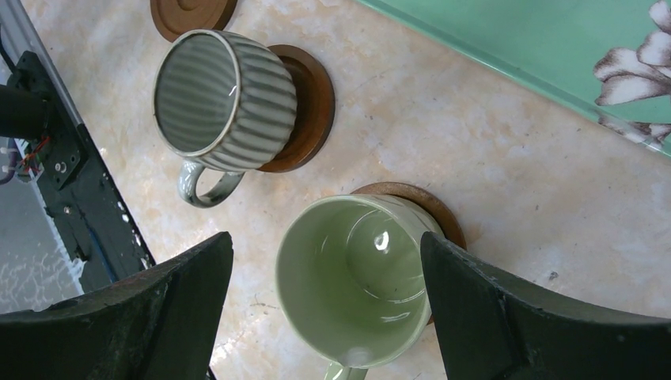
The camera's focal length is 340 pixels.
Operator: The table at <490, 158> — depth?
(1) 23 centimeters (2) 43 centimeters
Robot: 1
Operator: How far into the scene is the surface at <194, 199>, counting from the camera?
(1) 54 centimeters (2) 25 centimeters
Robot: 2
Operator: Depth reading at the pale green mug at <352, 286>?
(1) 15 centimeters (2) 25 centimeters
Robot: 2
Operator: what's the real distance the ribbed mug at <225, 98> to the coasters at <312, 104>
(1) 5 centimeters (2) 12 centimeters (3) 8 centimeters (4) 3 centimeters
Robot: 3
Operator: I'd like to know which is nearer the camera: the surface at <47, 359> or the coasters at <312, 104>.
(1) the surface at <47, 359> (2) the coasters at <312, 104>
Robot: 1
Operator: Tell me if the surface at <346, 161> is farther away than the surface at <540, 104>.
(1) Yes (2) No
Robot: 1
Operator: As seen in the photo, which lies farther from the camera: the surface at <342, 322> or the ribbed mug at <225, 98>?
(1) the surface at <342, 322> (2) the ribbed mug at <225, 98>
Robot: 2
